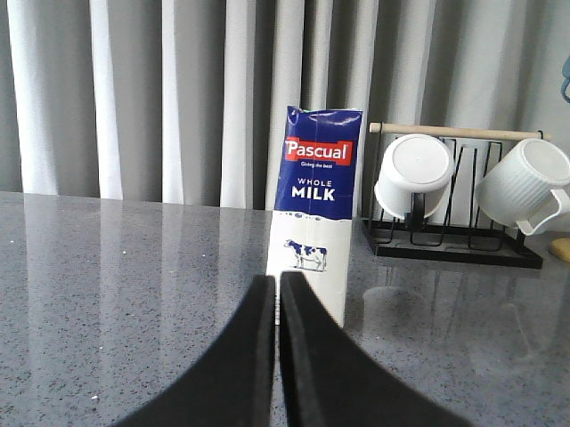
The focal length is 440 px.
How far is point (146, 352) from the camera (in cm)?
35.4
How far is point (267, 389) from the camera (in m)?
0.075
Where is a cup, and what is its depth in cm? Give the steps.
Location: (416, 171)
Edge pixels: (395, 217), (430, 136)
Size in the image = sqrt((430 - 395)^2 + (217 - 136)^2) = 88 px
Actual size ≈ 11.8 cm
Depth = focal length * actual size / size in the image = 440 * 11.8 / 88 = 59.0 cm
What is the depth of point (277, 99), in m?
0.751
